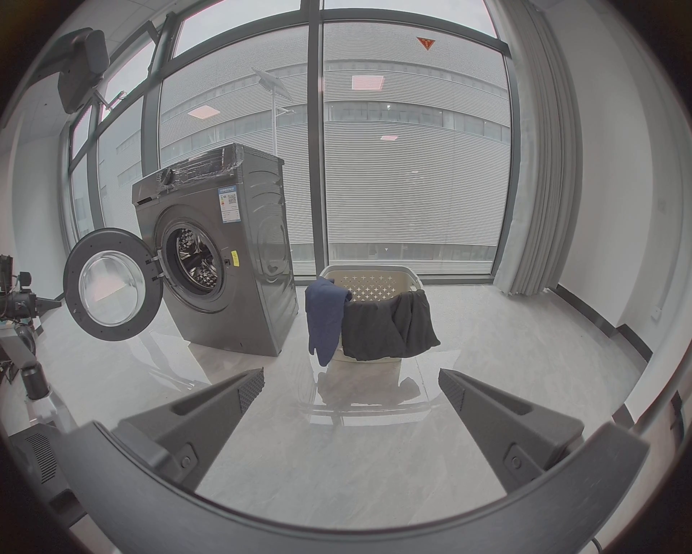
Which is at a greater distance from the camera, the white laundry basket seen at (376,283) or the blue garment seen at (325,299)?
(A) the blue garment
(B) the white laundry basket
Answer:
B
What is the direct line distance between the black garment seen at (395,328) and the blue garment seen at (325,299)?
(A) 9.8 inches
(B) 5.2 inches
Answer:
A
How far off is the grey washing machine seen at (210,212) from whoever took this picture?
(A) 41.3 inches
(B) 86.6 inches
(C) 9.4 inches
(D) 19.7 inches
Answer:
D
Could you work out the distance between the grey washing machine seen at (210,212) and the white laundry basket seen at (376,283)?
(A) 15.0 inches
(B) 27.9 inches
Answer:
B
